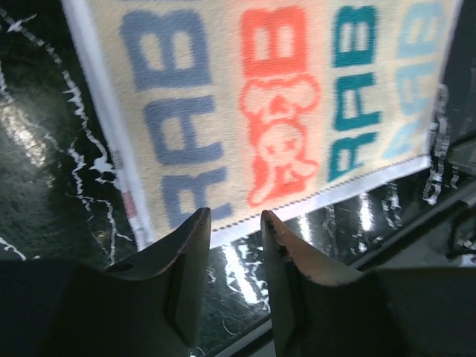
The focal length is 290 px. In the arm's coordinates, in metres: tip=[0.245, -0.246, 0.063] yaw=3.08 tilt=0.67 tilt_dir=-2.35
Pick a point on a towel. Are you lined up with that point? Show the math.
Towel: at (240, 108)
Where the gripper would land, going straight down: (209, 193)
Offset right in the image ≈ 0.020 m
Offset up in the image ≈ 0.050 m
Image right, in the arm's axes = (cos(yaw), sin(yaw)) = (cos(3.08), sin(3.08)) = (-0.998, 0.062)
Image up, in the arm's axes = (-sin(yaw), cos(yaw)) = (-0.062, -0.998)
Move = offset right · image right + offset up · image up = 0.020 · (-0.998, 0.062) + 0.050 · (-0.062, -0.998) = (-0.023, -0.049) m
Target = tip + move = (0.245, -0.246) + (-0.023, -0.049) = (0.222, -0.295) m
Length of the move = √((-0.023)² + (-0.049)²) = 0.054 m
Lined up (within 0.02 m)? 0.054 ≥ 0.02, so no
